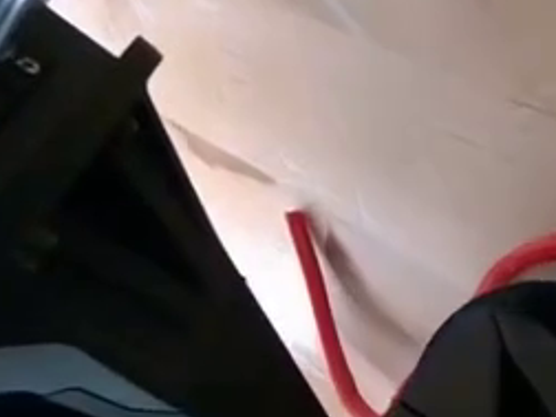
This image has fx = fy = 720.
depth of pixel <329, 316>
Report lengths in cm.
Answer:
about 16.3 centimeters
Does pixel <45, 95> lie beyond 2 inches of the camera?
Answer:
yes
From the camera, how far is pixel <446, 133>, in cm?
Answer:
about 12.6 centimeters
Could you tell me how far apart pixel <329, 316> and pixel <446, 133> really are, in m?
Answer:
about 0.056 meters
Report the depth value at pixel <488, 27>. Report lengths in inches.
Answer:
about 4.5 inches
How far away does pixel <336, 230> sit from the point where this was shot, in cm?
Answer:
about 15.5 centimeters
